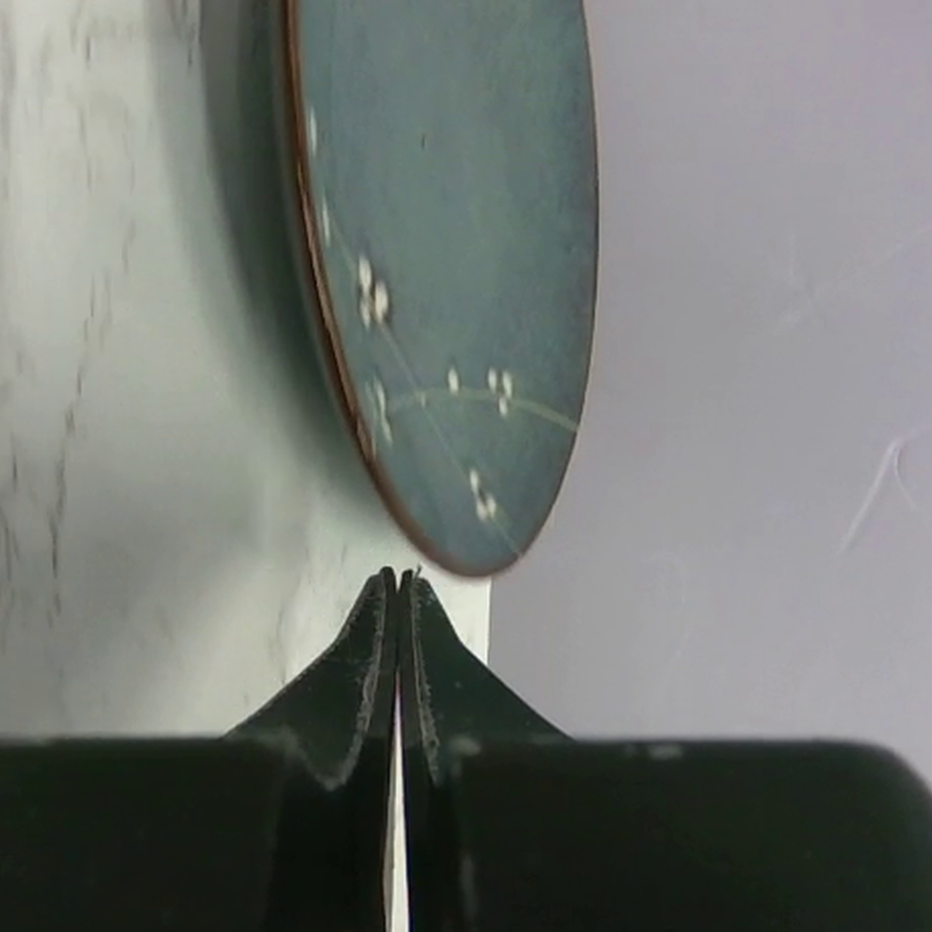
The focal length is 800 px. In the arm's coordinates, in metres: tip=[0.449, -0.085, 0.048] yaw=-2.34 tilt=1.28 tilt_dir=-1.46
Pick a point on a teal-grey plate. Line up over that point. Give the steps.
Teal-grey plate: pixel (439, 120)
Spot straight below the gripper: (238, 588)
Error right in the image ~ 0.067 m
Error up in the image ~ 0.118 m
Image right, in the arm's axes = (cos(yaw), sin(yaw)) = (cos(-2.34), sin(-2.34)) = (-0.696, -0.718)
Image up, in the arm's axes = (-sin(yaw), cos(yaw)) = (0.718, -0.696)
Move = error right * image right + error up * image up = 0.067 * (-0.696, -0.718) + 0.118 * (0.718, -0.696) = (0.038, -0.130) m
Goal = tip + move = (0.449, -0.085) + (0.038, -0.130) = (0.487, -0.215) m
Length of the move = sqrt(0.038**2 + (-0.130)**2) = 0.135 m
Lined up already (within 0.02 m)? 0.135 >= 0.02, so no
